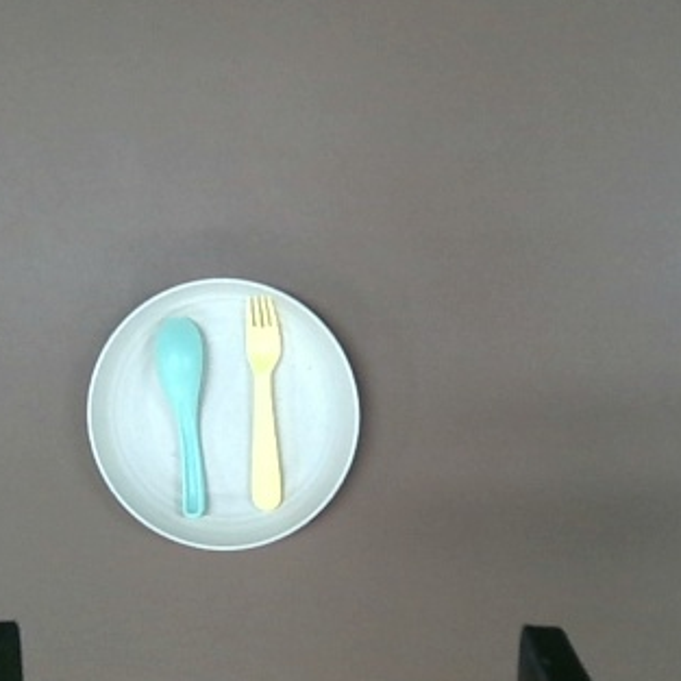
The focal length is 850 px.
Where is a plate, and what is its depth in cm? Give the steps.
Position in the image: (131, 423)
Endpoints: (223, 279), (223, 549)
Size in the image = 549 - 279 = 270 px
Physical size ≈ 20.1 cm
Distance = focal length · physical size / size in the image = 850 · 20.1 / 270 = 63.3 cm
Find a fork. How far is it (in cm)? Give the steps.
Position in the image: (262, 318)
Endpoints: (264, 296), (264, 510)
Size in the image = 510 - 296 = 214 px
Physical size ≈ 15.9 cm
Distance = focal length · physical size / size in the image = 850 · 15.9 / 214 = 63.2 cm
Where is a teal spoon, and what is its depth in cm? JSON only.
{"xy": [179, 353], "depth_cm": 61.9}
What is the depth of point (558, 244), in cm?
62.6
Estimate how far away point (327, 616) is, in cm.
64.1
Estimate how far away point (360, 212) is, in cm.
62.8
